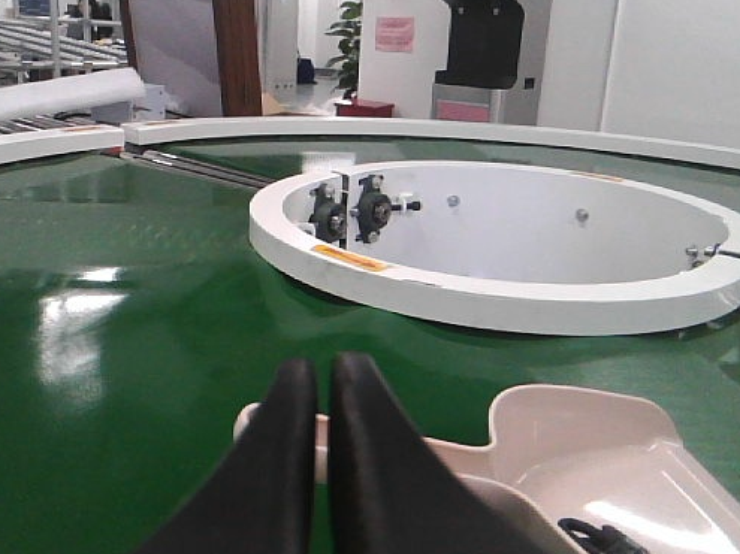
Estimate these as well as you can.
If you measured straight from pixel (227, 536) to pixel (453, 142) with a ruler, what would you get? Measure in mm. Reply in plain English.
As the crow flies, pixel (227, 536) to pixel (453, 142) is 1639 millimeters.
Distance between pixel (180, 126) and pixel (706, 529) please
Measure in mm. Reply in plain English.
distance from pixel (180, 126) to pixel (706, 529) is roughly 1259 millimeters
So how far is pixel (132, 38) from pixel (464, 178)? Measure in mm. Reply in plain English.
Measured point to point, pixel (132, 38) and pixel (464, 178) are 1430 millimeters apart.
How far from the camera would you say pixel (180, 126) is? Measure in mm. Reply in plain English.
Measured from the camera, pixel (180, 126) is 1457 millimeters away.
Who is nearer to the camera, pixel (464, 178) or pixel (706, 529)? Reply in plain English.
Depth-wise, of pixel (464, 178) and pixel (706, 529), the nearer is pixel (706, 529).
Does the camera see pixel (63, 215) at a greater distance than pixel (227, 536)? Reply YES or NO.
YES
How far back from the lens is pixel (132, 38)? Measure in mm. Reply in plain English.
Relative to the camera, pixel (132, 38) sits at a depth of 2169 millimeters.
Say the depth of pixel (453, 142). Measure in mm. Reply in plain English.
The z-distance from the camera to pixel (453, 142) is 1663 millimeters.
